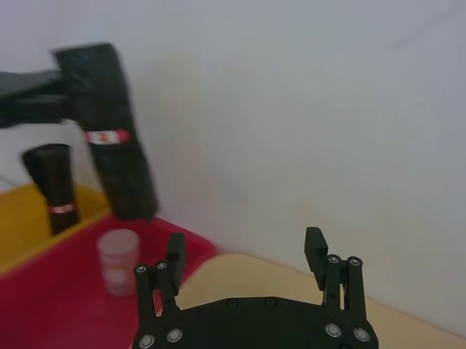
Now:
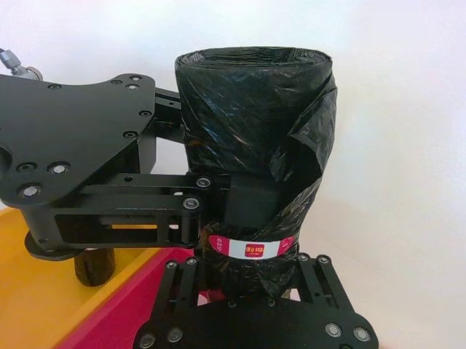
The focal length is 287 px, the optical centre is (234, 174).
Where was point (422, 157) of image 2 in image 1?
[242, 108]
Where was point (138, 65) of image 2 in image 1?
hidden
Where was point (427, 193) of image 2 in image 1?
[252, 130]
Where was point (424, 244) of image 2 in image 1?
[262, 167]
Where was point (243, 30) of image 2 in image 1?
[141, 50]
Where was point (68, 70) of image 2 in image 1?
hidden
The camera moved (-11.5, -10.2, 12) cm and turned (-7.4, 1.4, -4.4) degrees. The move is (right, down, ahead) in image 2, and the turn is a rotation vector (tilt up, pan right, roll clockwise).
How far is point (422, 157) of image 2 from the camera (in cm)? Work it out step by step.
Match in image 1: (242, 108)
Lens distortion: small
Without the rotation = (242, 108) rotated by (7.4, -1.4, 4.4) degrees = (242, 68)
Parallax in x = 242 − 422 = -180 px
Pixels from centre = 242 − 234 = 8 px
Depth = (focal length × move right − pixels from centre × move ahead) / parallax = (287 × (-11.5) − 8 × 12) / (-180) = (-3300.5 − 96) / (-180) = -3396.5 / (-180) = 18.9 cm
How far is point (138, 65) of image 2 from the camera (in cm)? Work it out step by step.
Match in image 1: hidden, so can't triangulate
Depth ≈ 27.0 cm
